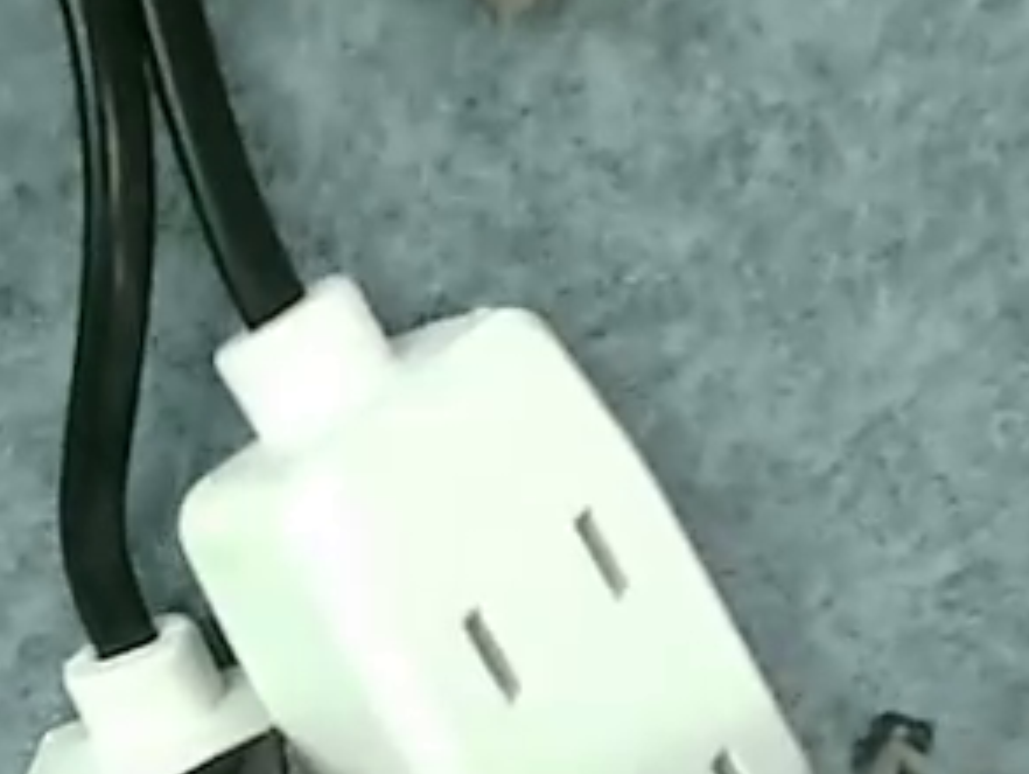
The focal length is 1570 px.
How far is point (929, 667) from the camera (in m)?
0.14
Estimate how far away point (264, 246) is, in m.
0.11
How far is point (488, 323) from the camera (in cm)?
11.0
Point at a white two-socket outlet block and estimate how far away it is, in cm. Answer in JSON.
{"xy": [474, 618], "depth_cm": 10.4}
